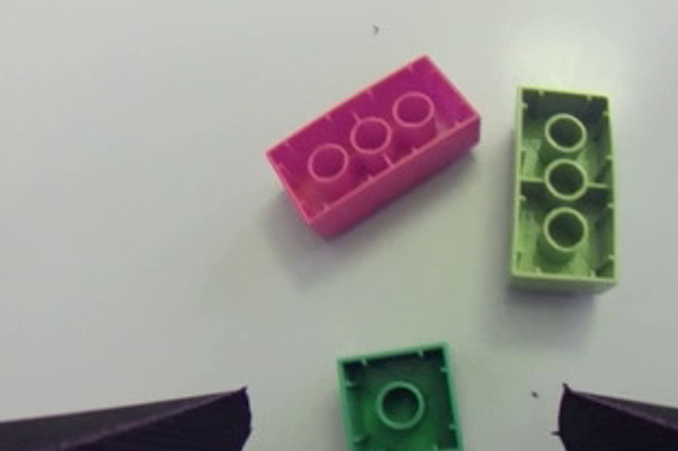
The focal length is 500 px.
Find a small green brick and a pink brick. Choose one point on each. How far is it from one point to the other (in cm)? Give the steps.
Small green brick: pixel (395, 384), depth ~ 13.4 cm
Pink brick: pixel (367, 151), depth ~ 15.1 cm
Offset across the image ~ 6.9 cm
Depth offset = 15.1 - 13.4 = 1.7 cm
Distance = sqrt(offset across the image**2 + depth offset**2) = sqrt(6.9**2 + 1.7**2) = 7.1 cm
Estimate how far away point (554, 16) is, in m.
0.179
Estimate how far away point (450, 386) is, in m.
0.131
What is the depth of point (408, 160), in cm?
14.7
